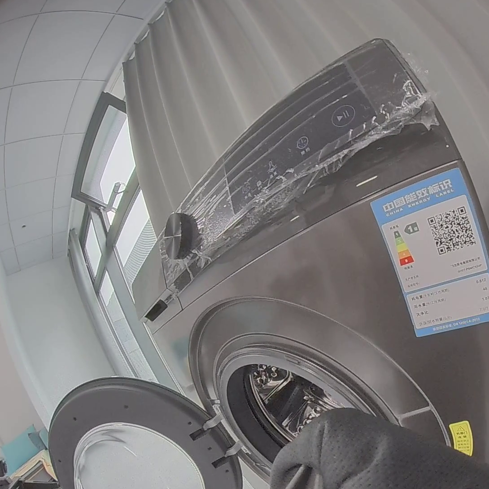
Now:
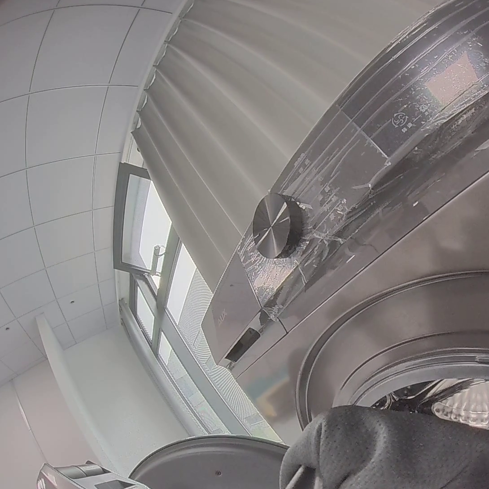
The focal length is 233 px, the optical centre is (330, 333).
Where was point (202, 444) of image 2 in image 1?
[115, 382]
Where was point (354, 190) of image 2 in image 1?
[217, 230]
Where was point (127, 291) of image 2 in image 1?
[79, 222]
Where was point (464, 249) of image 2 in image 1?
[273, 285]
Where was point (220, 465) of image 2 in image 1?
[128, 401]
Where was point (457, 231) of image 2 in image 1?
[270, 272]
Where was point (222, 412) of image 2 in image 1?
[152, 361]
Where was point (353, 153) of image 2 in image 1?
[221, 202]
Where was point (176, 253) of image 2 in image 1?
[134, 195]
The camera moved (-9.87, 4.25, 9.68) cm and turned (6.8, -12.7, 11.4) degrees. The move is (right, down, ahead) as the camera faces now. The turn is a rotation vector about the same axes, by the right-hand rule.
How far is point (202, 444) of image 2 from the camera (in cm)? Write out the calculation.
Match in image 1: (115, 382)
Lens distortion: too large to triangulate
Estimated depth ~ 29.8 cm
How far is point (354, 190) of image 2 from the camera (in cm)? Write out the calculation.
Match in image 1: (217, 230)
Lens distortion: too large to triangulate
Estimated depth ~ 15.0 cm
